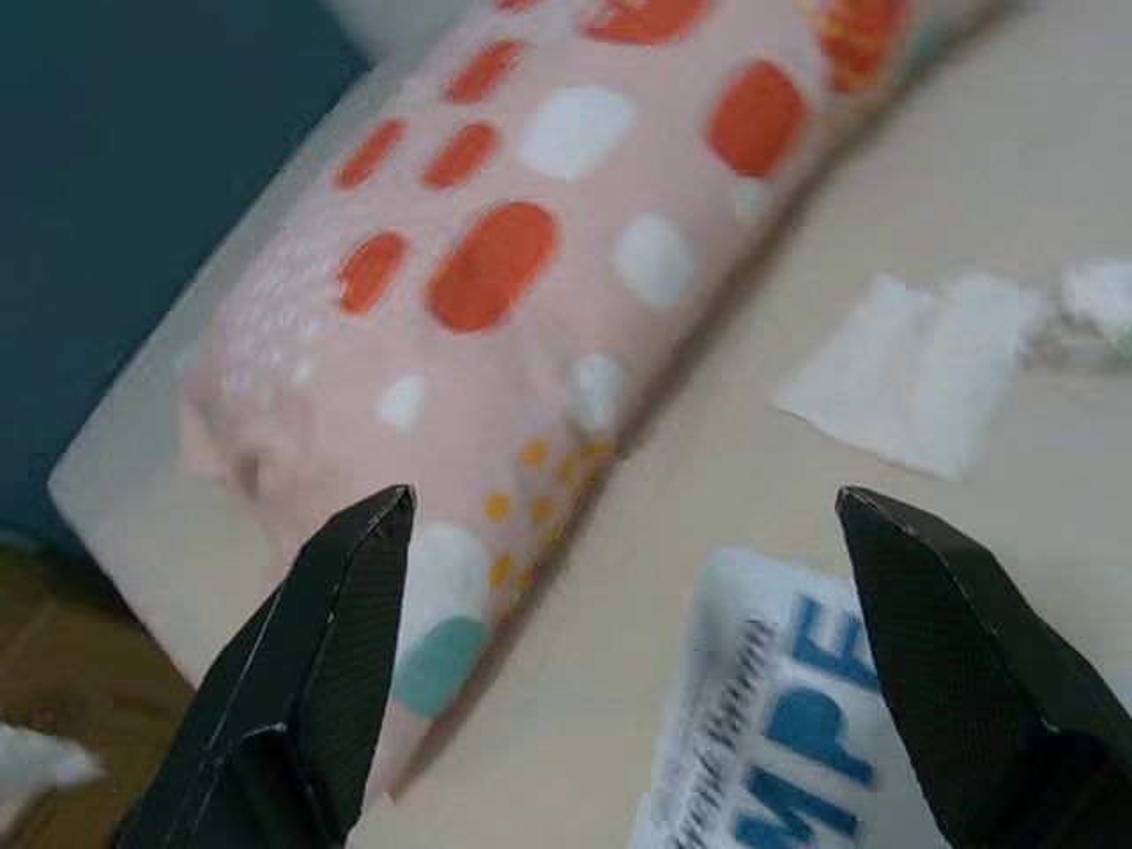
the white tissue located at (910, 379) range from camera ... 32.9 centimetres
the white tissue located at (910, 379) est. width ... 8.2 centimetres
